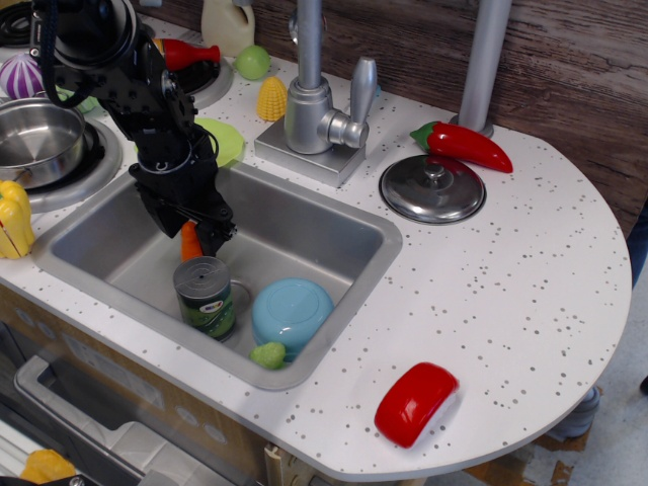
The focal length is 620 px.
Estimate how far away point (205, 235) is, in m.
0.495
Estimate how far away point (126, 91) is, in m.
0.364
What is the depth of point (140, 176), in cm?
50.1
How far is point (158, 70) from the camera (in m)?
0.381
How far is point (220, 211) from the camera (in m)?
0.479
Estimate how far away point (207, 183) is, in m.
0.494
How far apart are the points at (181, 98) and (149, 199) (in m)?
0.120
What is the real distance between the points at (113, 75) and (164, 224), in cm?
21.2
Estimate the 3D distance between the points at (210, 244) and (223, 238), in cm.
3.1
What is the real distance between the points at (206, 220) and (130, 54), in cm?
18.6
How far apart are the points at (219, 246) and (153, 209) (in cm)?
6.4
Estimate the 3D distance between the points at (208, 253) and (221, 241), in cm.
1.6
